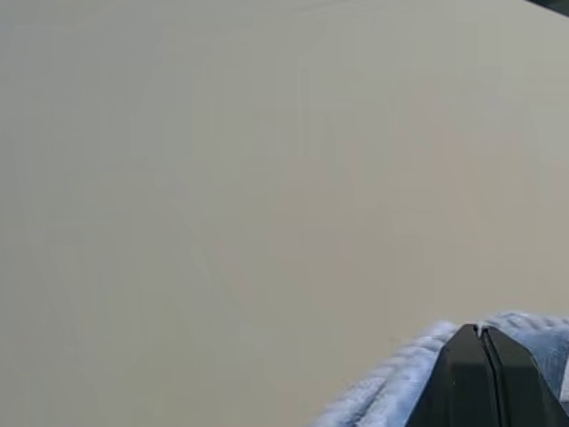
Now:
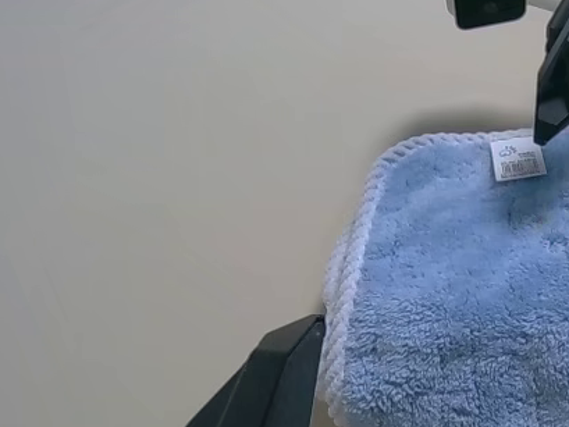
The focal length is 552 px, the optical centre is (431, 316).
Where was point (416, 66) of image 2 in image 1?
[509, 213]
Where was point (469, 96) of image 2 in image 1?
[554, 275]
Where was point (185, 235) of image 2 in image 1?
[156, 308]
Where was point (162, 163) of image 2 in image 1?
[182, 207]
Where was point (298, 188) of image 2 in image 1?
[313, 305]
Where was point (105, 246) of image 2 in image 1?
[61, 281]
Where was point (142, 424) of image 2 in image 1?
out of view
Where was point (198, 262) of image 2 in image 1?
[151, 349]
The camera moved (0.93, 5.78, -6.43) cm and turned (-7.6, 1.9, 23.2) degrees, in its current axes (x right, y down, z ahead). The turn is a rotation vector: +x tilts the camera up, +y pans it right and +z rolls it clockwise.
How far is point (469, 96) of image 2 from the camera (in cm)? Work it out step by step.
Same point in image 1: (554, 275)
Lens distortion: small
Without the rotation = (554, 275) rotated by (7.6, -1.9, -23.2) degrees = (497, 160)
Shift in y = 160 - 96 = 64 px
Pixels from centre = 160 - 316 = -156 px
Depth = (focal length * move down - pixels from centre * move ahead) / shift = (552 * 5.78 - (-156) * (-6.43)) / 64 = (3190.56 - 1003.08) / 64 = 2187.48 / 64 = 34.2 cm
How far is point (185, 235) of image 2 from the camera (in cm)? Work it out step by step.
Same point in image 1: (156, 308)
Lens distortion: small
Without the rotation = (156, 308) rotated by (7.6, -1.9, -23.2) degrees = (139, 350)
Shift in y = 350 - 235 = 115 px
Pixels from centre = 350 - 316 = 34 px
Depth = (focal length * move down - pixels from centre * move ahead) / shift = (552 * 5.78 - 34 * (-6.43)) / 115 = (3190.56 - (-218.62)) / 115 = 3409.18 / 115 = 29.6 cm
